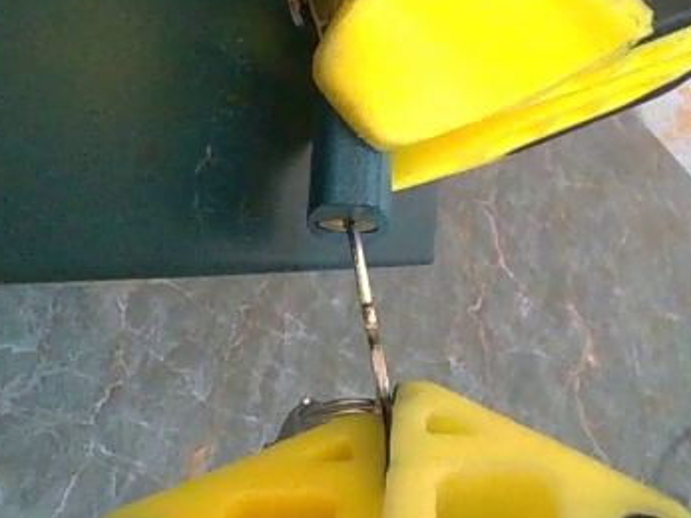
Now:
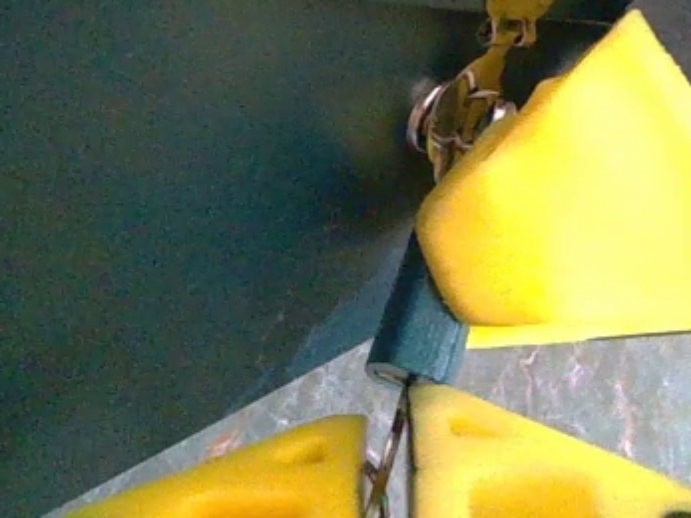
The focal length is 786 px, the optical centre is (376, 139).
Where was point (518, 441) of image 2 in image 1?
on the gripper
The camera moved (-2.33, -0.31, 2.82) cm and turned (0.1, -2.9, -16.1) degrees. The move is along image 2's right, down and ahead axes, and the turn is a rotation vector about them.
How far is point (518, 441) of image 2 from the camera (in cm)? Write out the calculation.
In image 1: it moves with the camera, so can't triangulate
Depth ≈ 7.7 cm
